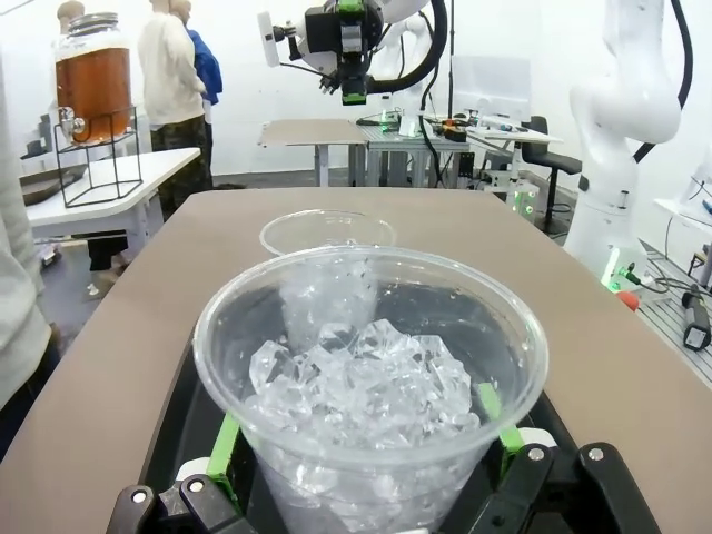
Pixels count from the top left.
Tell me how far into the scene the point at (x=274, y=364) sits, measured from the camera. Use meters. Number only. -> 0.123
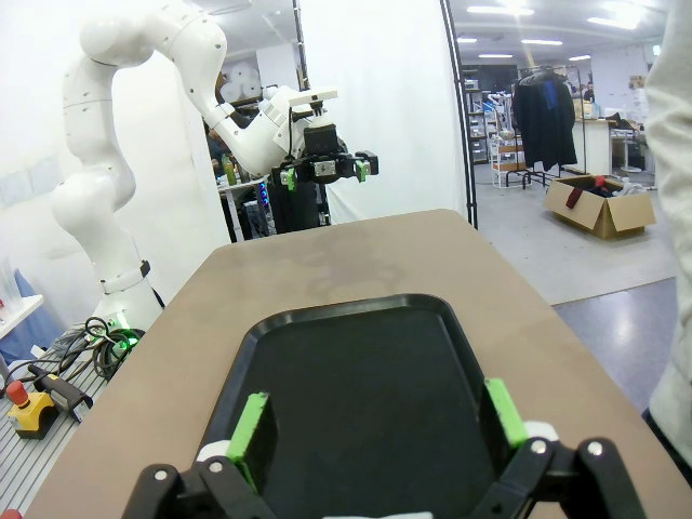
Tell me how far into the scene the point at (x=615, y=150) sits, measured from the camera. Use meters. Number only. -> 4.427
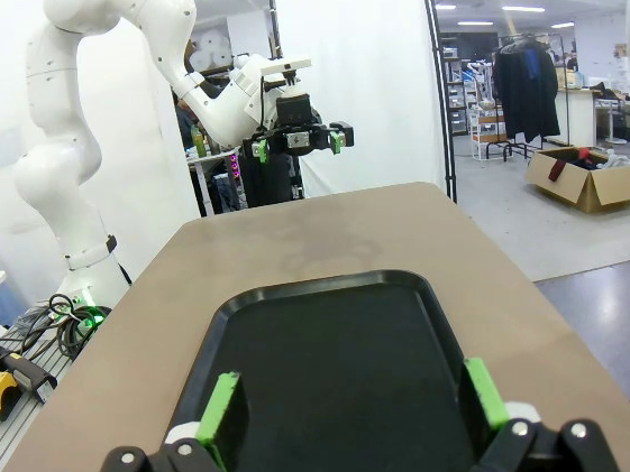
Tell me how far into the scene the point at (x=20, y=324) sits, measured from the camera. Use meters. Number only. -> 0.758
